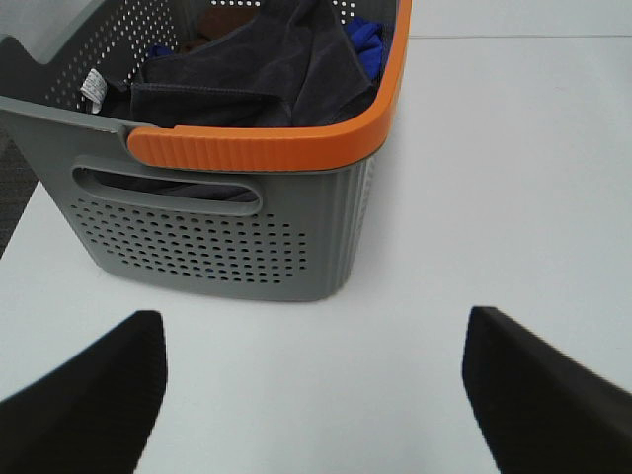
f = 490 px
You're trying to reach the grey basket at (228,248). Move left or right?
left

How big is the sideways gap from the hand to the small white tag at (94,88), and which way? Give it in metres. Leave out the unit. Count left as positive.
+0.18

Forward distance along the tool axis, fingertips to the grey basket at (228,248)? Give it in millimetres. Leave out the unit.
216

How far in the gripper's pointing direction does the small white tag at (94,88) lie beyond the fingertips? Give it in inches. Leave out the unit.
13

